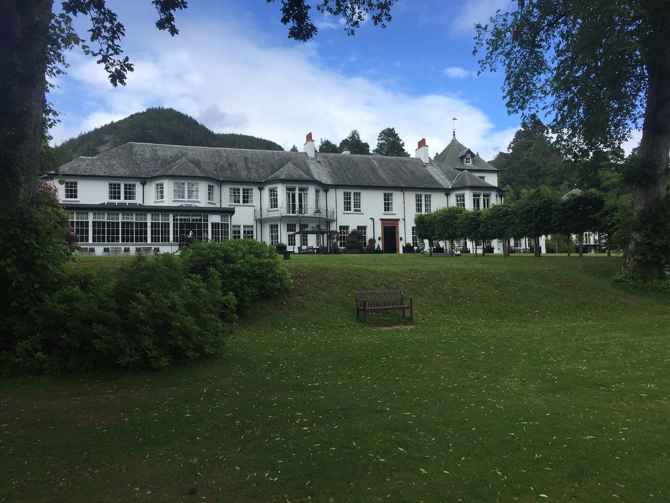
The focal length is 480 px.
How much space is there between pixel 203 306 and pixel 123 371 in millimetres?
1937

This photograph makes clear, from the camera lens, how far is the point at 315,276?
16359 millimetres

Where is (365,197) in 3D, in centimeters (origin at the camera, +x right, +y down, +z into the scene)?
(270, -473, 4203)

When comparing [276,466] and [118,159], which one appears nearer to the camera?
[276,466]

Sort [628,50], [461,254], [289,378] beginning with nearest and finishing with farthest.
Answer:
[289,378], [628,50], [461,254]

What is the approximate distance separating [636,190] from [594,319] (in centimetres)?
803

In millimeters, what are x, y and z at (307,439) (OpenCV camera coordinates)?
(-286, 1957, 4961)

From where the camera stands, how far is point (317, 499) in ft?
12.5

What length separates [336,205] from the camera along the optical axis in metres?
41.2

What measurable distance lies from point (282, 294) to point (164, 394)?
314 inches

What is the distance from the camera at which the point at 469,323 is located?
46.1 feet

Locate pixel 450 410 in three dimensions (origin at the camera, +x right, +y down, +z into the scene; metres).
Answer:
(1.43, 1.97, 5.91)

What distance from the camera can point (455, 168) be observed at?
157 ft

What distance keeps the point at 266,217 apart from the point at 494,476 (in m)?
34.9

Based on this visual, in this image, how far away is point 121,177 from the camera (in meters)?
36.2

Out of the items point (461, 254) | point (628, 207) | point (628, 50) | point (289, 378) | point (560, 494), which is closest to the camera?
point (560, 494)

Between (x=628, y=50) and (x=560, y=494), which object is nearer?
(x=560, y=494)

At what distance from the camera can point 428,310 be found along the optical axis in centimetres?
1512

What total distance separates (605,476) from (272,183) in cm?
3586

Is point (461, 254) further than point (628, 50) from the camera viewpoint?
Yes

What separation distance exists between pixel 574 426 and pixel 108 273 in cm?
894

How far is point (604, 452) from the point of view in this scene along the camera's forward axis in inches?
181

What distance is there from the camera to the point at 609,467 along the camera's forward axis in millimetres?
4301
